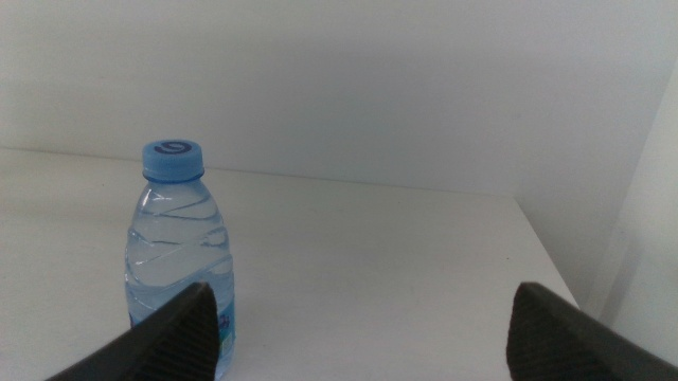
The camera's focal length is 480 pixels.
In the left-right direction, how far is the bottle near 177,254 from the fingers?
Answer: left: 9.8 cm
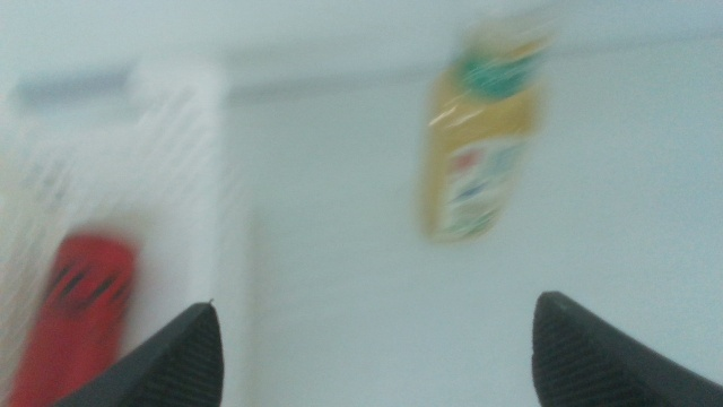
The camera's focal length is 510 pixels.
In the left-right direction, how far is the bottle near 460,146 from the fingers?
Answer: right: 5.5 cm
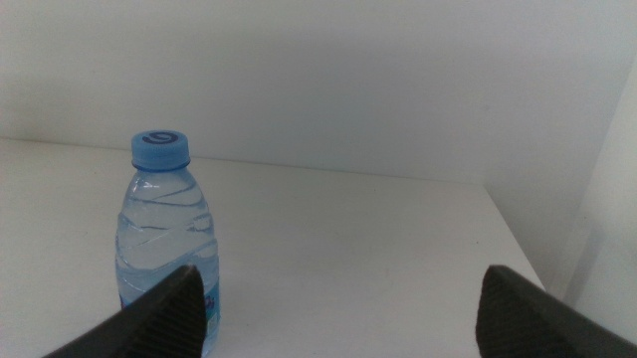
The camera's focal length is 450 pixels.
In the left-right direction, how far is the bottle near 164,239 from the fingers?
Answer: left: 9.9 cm
